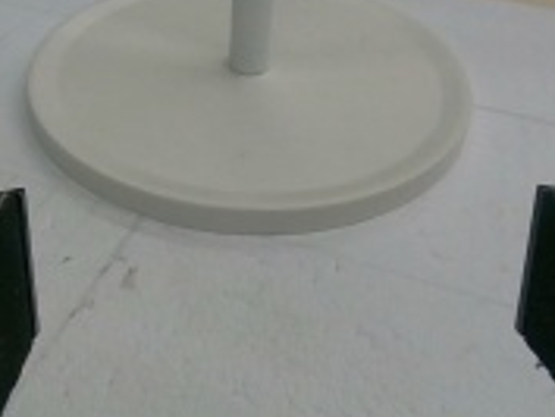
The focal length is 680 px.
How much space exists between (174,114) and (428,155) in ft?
0.35

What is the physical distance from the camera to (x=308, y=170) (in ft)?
0.90

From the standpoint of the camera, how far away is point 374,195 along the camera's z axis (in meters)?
0.27

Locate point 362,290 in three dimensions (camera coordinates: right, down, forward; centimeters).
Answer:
(2.9, 2.9, 24.4)

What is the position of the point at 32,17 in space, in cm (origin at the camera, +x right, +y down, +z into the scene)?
(-13.9, -10.8, 37.2)

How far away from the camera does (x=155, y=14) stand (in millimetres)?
360

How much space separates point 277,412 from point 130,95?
162 mm

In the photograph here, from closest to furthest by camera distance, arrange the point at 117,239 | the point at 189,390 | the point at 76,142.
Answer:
the point at 189,390, the point at 117,239, the point at 76,142

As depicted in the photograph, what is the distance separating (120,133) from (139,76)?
0.04m

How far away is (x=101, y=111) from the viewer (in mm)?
291

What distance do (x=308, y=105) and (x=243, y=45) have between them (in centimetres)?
4.2

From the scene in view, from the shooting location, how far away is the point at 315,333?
227 millimetres

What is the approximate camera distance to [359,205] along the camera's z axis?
0.26 metres

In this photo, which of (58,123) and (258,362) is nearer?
(258,362)

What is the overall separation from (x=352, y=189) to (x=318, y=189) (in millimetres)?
13

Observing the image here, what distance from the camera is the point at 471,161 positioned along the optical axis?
30.6cm

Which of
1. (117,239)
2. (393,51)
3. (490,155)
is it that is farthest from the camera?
(393,51)

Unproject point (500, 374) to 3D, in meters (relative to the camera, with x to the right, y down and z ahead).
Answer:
(0.069, 0.052, 0.223)

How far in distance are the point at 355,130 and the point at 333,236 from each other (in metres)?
0.06

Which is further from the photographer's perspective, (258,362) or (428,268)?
(428,268)

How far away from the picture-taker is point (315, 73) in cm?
32.7

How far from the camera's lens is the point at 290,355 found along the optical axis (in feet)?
0.72

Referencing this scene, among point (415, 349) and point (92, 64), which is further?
point (92, 64)
